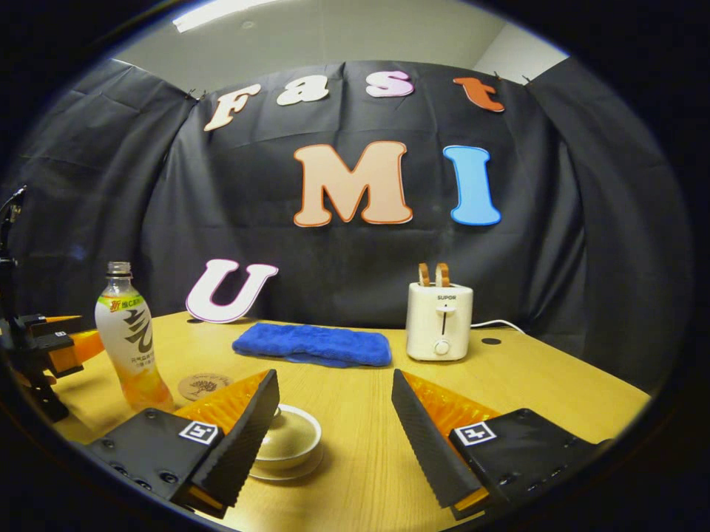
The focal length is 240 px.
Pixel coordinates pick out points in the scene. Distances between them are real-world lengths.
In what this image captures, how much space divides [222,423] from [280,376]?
319 mm

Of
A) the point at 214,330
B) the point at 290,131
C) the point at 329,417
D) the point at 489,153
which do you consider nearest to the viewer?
the point at 329,417

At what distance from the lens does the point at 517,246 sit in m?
0.602

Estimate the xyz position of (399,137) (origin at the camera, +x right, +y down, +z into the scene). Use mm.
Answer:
(164, -513, 711)

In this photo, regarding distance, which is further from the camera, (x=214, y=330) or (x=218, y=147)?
(x=218, y=147)

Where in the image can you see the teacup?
[293,437]

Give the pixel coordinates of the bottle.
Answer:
(130, 343)

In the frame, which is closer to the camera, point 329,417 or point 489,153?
point 329,417

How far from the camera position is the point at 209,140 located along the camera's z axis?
2.799ft

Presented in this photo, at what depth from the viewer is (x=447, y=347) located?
1.317 ft

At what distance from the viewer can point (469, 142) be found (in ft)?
2.145

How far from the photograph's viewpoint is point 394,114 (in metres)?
0.721

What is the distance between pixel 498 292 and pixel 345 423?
0.614 metres

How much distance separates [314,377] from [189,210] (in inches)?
36.87

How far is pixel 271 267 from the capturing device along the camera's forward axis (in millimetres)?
780

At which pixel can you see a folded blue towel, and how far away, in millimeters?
(311, 343), 436 millimeters

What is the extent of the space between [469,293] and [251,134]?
3.413ft

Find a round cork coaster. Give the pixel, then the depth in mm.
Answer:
(204, 386), 262 mm

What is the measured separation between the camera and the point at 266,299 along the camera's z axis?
2.607 ft

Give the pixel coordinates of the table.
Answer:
(533, 384)

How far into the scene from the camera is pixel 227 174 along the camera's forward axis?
811mm

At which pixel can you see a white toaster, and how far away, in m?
(438, 321), 0.419 m

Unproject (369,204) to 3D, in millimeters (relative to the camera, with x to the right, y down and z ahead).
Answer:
(47, -221, 721)
